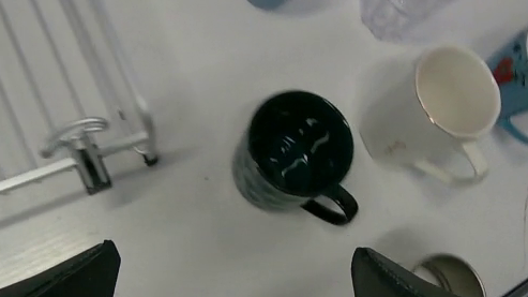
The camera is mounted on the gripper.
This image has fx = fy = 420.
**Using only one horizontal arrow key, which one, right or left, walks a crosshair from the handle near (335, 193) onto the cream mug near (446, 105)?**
Right

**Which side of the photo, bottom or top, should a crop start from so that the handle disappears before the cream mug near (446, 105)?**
Bottom

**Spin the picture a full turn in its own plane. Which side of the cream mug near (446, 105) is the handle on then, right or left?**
Left

